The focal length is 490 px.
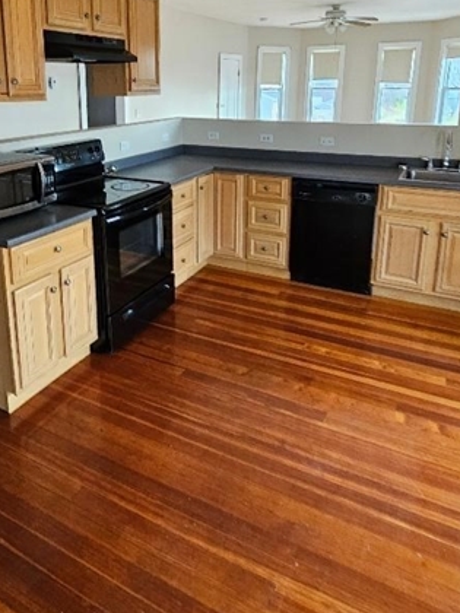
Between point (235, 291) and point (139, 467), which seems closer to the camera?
point (139, 467)

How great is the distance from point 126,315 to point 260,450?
1.20 metres

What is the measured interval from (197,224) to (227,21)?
5.99 m

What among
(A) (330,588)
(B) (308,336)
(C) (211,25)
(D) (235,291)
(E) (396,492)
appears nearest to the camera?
(A) (330,588)

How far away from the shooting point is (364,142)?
397 cm

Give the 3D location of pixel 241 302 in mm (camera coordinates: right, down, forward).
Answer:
(78, -58, 3698)

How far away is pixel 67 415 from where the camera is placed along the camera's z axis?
99.4 inches

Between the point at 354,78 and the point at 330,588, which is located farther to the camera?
the point at 354,78

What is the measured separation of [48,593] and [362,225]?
291 cm

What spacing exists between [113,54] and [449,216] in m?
2.49

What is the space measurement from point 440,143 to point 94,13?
273 centimetres

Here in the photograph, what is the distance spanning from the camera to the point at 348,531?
2013 mm

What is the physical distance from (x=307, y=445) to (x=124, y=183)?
77.5 inches

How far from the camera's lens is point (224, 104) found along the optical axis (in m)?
8.63

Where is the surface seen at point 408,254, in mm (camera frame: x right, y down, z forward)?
(1272, -404, 3608)

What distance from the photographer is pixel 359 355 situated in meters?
3.10

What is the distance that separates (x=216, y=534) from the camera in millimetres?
1968

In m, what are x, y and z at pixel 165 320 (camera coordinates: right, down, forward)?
(-0.45, 0.07, 3.43)

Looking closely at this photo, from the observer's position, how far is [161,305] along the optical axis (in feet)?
11.4

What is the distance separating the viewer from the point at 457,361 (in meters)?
3.07

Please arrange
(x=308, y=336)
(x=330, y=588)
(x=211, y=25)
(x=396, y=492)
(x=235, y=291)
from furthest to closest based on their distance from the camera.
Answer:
1. (x=211, y=25)
2. (x=235, y=291)
3. (x=308, y=336)
4. (x=396, y=492)
5. (x=330, y=588)

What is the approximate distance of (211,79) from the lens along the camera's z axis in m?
7.93
